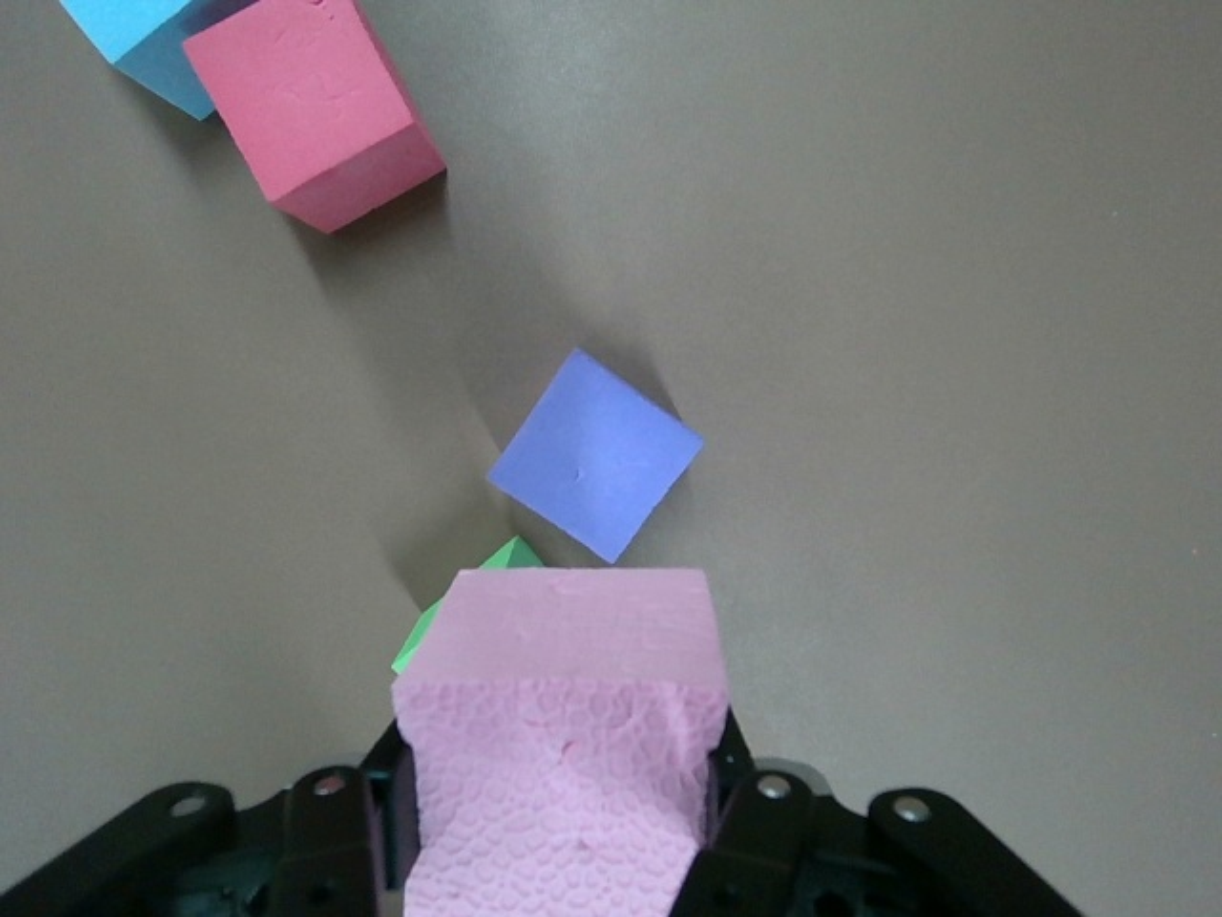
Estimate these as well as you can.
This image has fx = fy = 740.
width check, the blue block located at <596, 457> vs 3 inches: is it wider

No.

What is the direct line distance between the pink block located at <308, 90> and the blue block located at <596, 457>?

6.4 inches.

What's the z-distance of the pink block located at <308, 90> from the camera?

10.1 inches.

